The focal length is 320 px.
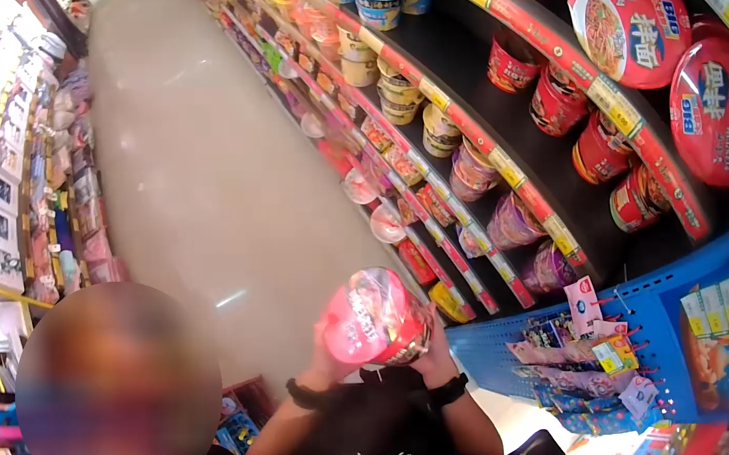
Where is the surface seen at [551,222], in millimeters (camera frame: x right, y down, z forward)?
(360, 1, 535)

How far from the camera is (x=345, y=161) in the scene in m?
1.404

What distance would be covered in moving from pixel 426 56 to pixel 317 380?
2.822 feet

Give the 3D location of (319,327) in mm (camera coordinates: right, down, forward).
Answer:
(-60, 141, 431)

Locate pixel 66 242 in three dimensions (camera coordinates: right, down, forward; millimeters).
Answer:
(-1545, 135, 1124)

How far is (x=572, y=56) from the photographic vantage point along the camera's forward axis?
0.310 meters

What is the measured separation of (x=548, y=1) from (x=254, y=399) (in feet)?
4.857

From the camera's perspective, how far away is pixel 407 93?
778 millimetres

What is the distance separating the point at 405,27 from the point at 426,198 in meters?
0.538

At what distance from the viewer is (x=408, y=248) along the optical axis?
1.374m

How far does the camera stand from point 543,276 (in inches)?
24.60

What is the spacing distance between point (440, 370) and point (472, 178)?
1.448ft

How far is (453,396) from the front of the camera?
460mm

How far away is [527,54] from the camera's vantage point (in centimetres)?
52.9

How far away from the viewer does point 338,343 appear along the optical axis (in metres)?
0.403

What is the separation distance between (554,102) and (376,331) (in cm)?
52.0

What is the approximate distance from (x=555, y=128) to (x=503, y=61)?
0.581ft

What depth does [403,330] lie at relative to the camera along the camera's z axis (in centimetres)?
36.6
